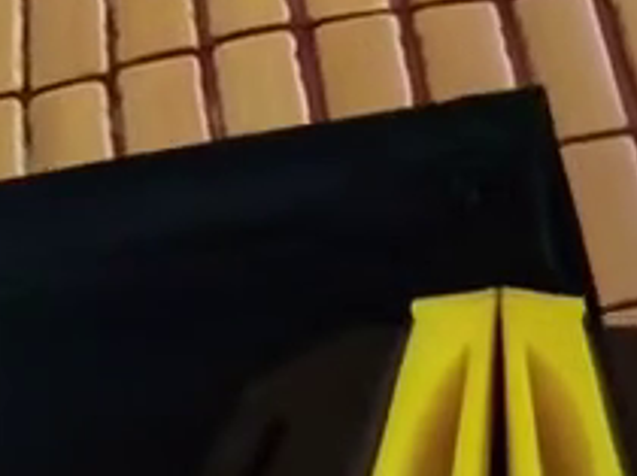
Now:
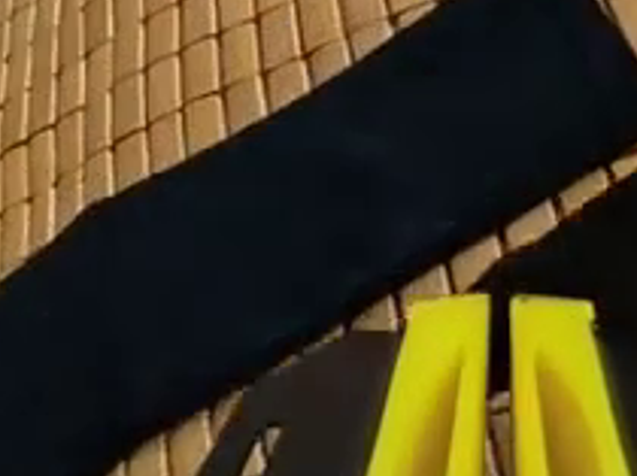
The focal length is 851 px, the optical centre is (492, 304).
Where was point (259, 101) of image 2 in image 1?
out of view
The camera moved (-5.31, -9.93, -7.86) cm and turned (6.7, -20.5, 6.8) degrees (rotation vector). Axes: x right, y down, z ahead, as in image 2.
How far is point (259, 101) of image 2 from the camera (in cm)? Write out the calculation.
Same point in image 1: out of view, so can't triangulate
Depth ~ 42.0 cm
